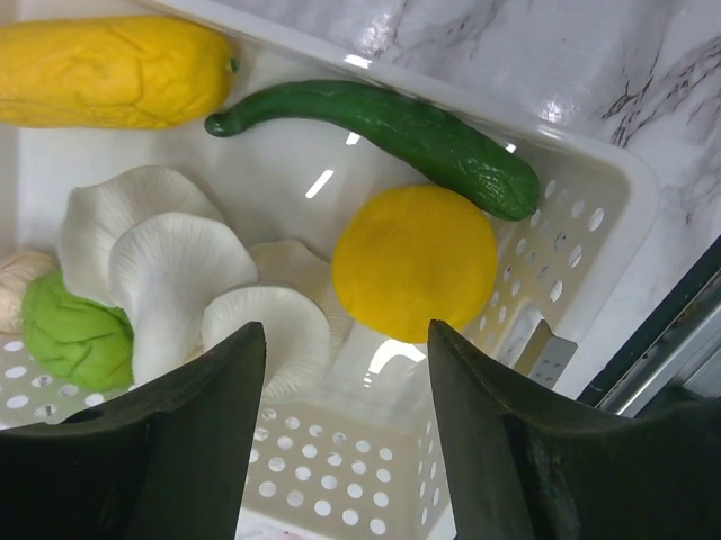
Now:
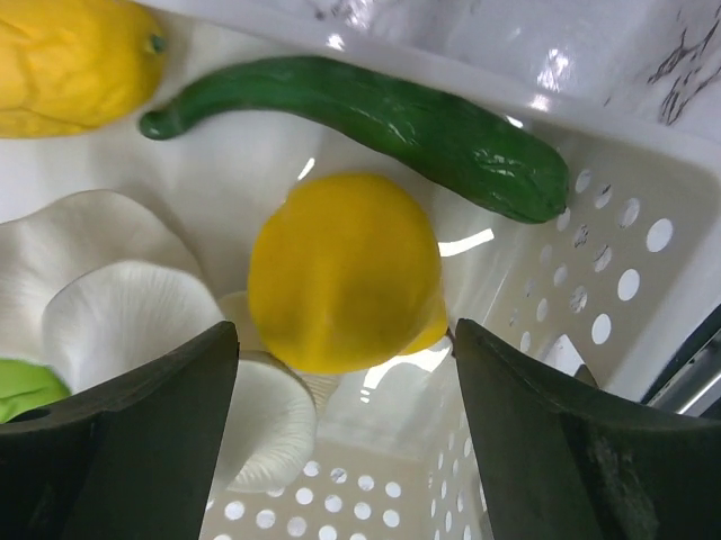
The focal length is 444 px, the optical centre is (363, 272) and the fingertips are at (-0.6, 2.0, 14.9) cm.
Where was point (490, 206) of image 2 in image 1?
[479, 204]
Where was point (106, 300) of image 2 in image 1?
[156, 245]
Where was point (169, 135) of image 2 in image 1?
[229, 133]
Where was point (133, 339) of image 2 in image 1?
[178, 275]
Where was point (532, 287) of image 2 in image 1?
[510, 272]
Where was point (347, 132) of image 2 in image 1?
[372, 138]
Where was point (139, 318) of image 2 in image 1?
[182, 260]
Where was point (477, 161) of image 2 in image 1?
[469, 167]
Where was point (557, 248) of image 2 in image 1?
[529, 239]
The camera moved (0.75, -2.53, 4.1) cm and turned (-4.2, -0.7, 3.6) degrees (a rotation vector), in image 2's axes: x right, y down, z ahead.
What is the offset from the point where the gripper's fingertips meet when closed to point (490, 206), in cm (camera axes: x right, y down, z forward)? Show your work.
In image 1: (479, 204)
Lens distortion: small
Without the rotation = (479, 204) rotated by (4.2, 0.7, -3.6) degrees = (481, 162)
Parallax in y = 162 − 206 = -44 px
Pixels from centre = 162 − 272 = -110 px
Depth = (focal length × move down − pixels from centre × move ahead) / parallax = (444 × (-2.53) − (-110) × 4.1) / (-44) = (-1123.32 − (-451)) / (-44) = -672.32 / (-44) = 15.3 cm
Right of the camera = (x − centre x) × depth / focal length = (490 − 363) × 15.3 / 444 = 4.4 cm
Down from the camera = (y − centre y) × depth / focal length = (206 − 272) × 15.3 / 444 = -2.3 cm
Offset = (right, down, depth) − fingertips = (4.4, -2.3, 15.3) − (-0.6, 2.0, 14.9) = (5.0, -4.3, 0.4) cm
Between the fingers? no
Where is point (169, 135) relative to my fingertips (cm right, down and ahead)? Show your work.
In image 1: (229, 133)
Lens distortion: small
Without the rotation = (229, 133) rotated by (4.2, 0.7, -3.6) degrees = (222, 106)
Parallax in x = 222 − 169 = 53 px
Pixels from centre = 222 − 363 = -141 px
Depth = (focal length × move right − pixels from centre × move ahead) / parallax = (444 × 0.75 − (-141) × 4.1) / 53 = (333 − (-578.1)) / 53 = 911.1 / 53 = 17.2 cm
Right of the camera = (x − centre x) × depth / focal length = (169 − 363) × 17.2 / 444 = -7.5 cm
Down from the camera = (y − centre y) × depth / focal length = (135 − 272) × 17.2 / 444 = -5.3 cm
Offset = (right, down, depth) − fingertips = (-7.5, -5.3, 17.2) − (-0.6, 2.0, 14.9) = (-6.9, -7.3, 2.3) cm
Between the fingers? no
